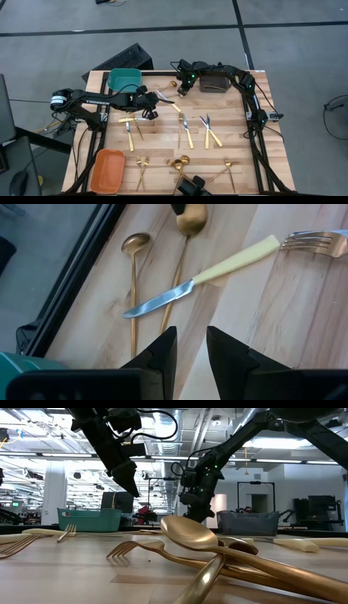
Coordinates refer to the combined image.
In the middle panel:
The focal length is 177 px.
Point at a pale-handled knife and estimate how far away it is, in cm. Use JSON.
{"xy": [190, 285], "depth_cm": 23.6}
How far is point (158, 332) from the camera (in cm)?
23.4
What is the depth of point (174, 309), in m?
0.24
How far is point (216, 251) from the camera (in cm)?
24.1
